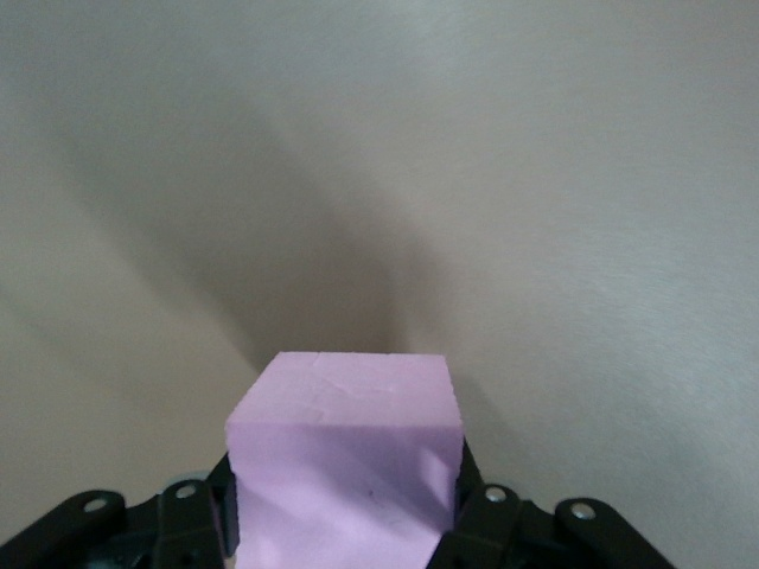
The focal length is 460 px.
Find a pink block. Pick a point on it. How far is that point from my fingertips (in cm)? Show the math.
Where the fingertips would meet: pixel (354, 463), depth ≈ 16.4 cm
Pink block: pixel (344, 441), depth ≈ 11.6 cm
Forward = object depth − fingertip depth = 11.6 − 16.4 = -4.8 cm
Right of the fingertips ≈ 0.1 cm
Down from the fingertips ≈ -2.4 cm
Total distance = √(forward² + right² + down²) = √((-4.8)² + 0.1² + (-2.4)²) = 5.4 cm
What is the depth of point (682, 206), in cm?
18.5
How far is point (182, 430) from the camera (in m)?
0.256
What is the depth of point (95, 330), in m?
0.249
